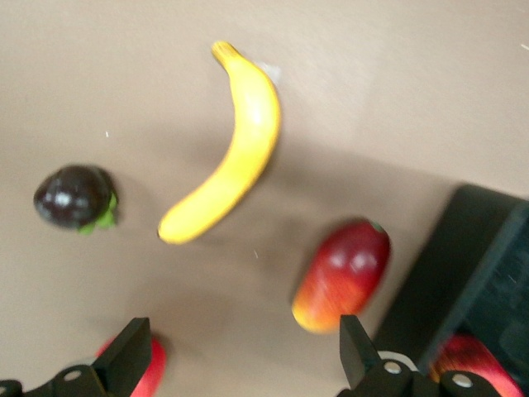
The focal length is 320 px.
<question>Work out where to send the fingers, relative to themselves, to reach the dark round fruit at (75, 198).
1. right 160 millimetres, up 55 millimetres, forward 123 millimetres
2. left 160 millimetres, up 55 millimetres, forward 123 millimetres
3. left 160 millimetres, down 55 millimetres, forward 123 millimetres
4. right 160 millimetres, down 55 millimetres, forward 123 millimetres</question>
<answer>2</answer>
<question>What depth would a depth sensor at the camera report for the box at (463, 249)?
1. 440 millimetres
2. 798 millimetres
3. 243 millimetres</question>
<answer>3</answer>
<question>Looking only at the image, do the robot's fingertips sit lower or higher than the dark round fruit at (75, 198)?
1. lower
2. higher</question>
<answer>1</answer>
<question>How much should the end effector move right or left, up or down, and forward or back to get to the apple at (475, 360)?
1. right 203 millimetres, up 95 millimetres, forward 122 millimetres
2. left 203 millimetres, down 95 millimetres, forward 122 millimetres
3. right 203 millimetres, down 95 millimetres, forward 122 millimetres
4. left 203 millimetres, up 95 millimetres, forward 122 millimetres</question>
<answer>3</answer>
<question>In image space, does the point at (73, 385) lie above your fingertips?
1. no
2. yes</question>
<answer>1</answer>
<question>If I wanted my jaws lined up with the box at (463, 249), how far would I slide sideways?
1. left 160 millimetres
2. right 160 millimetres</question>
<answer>2</answer>
